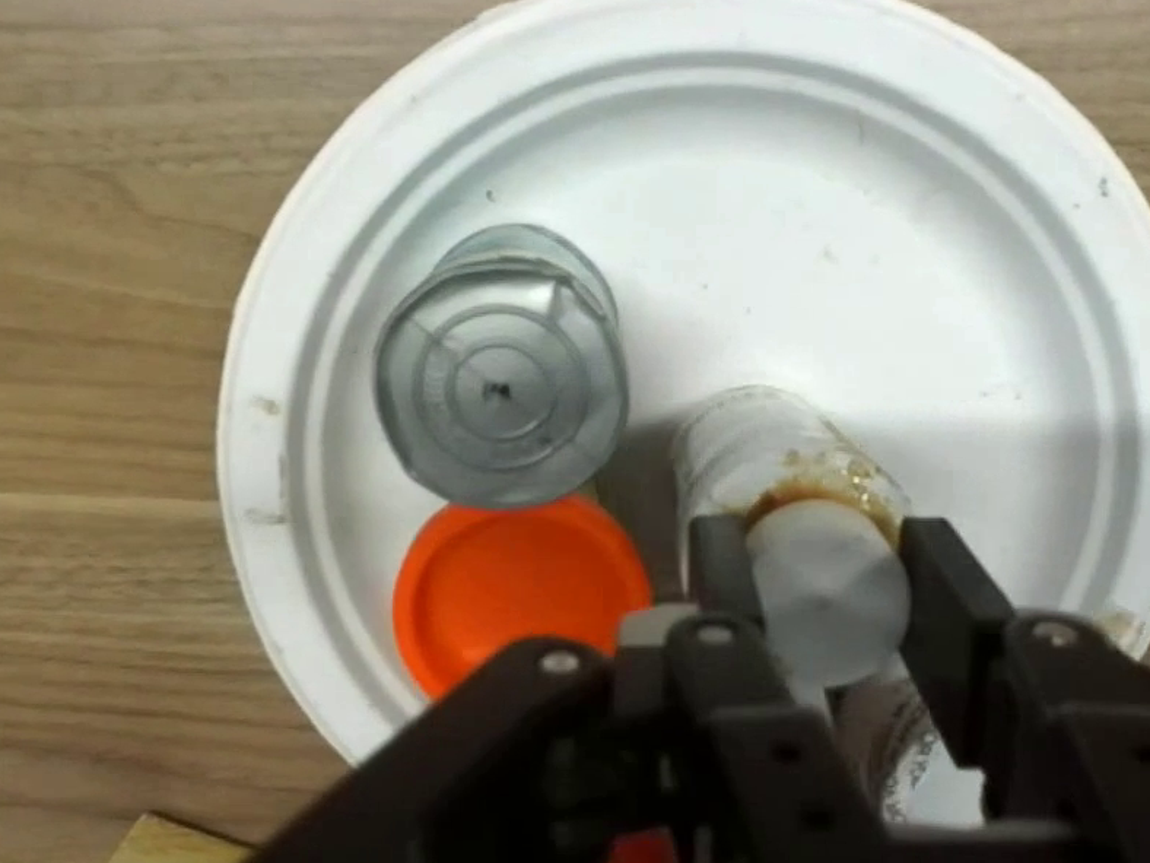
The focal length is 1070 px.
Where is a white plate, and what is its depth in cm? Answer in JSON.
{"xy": [855, 213], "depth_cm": 23.9}
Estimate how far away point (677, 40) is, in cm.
21.2
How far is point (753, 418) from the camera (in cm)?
21.8
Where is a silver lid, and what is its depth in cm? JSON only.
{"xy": [499, 367], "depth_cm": 18.3}
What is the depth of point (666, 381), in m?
0.25
